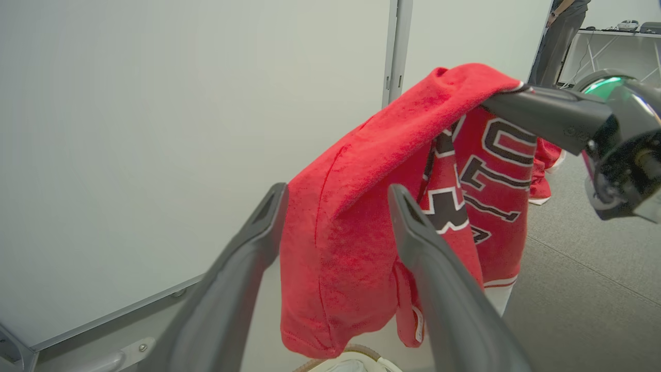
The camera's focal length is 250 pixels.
Input: What's the distance to point (324,268) from the camera position, in metres? Reply in plain English.
Output: The estimated depth of point (324,268) from the camera is 0.155 m.
Input: What's the distance to point (471,155) from the camera position, in metres? Reply in plain English.
Output: The estimated depth of point (471,155) from the camera is 0.172 m.
Input: What's the distance to point (138,324) from the camera position, in metres? Reply in plain English.
Output: The estimated depth of point (138,324) from the camera is 0.572 m.
Input: What's the distance to point (77,229) from the camera position, in metres? Reply in plain English.
Output: The estimated depth of point (77,229) from the camera is 0.449 m.
Input: What's the distance to point (403,229) from the camera position, in metres? Reply in plain English.
Output: The estimated depth of point (403,229) from the camera is 0.087 m.
Input: What's the distance to point (445,221) from the camera position, in metres? Reply in plain English.
Output: The estimated depth of point (445,221) from the camera is 0.148 m.
